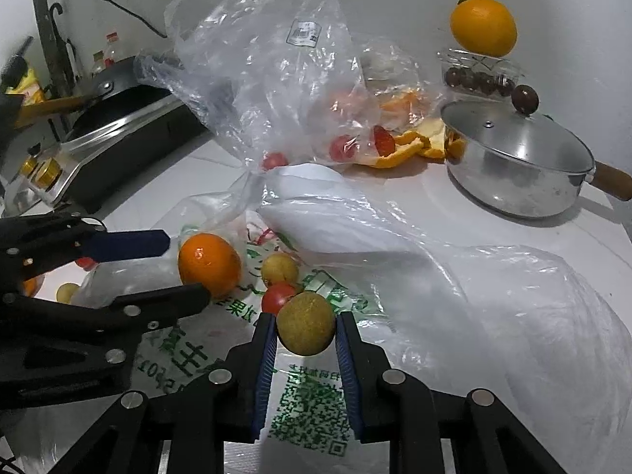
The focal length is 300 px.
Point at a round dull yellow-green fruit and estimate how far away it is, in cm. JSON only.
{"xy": [305, 319], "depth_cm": 11.3}
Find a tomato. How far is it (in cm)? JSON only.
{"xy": [278, 293], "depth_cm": 16.7}
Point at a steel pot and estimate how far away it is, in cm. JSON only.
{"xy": [524, 165], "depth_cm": 17.7}
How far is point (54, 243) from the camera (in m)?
0.122
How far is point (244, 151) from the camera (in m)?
0.339
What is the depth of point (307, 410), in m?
0.137
